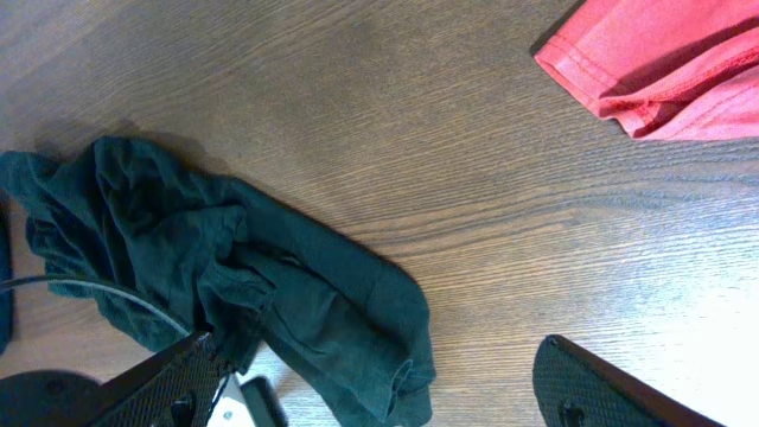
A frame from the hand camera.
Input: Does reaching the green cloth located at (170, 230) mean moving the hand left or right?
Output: Left
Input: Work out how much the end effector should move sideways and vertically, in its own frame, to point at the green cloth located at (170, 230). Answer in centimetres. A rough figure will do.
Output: Left by 18 centimetres / down by 8 centimetres
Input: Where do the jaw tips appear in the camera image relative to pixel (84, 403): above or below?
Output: Above
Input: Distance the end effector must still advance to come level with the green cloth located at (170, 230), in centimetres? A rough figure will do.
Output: 23 centimetres
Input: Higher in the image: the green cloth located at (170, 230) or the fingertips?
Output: The green cloth located at (170, 230)
